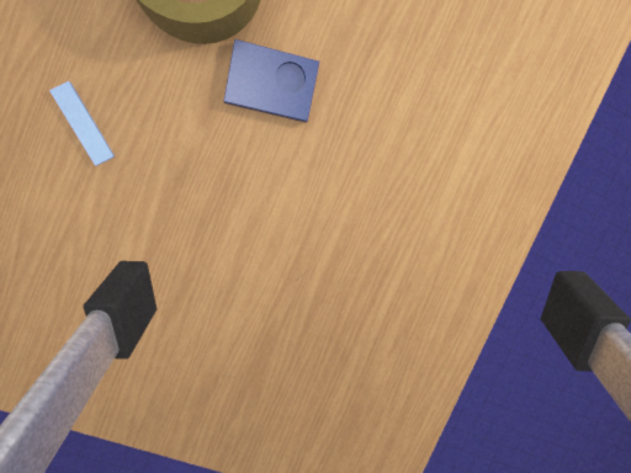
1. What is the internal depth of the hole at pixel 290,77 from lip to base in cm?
About 0.5cm.
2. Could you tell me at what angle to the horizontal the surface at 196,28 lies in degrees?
About 90 deg.
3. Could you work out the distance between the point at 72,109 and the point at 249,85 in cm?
About 13.7cm.
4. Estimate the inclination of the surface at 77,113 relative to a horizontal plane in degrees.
About 0 deg.
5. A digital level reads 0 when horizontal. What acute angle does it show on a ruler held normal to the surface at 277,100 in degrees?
About 90 deg.
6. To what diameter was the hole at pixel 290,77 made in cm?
About 2.4cm.
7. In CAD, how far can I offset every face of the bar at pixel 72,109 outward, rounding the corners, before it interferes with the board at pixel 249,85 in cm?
About 9.7cm.
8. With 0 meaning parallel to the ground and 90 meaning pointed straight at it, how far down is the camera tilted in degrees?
About 78 deg.
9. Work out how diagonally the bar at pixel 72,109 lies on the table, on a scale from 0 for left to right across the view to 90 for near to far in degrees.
About 63 deg.
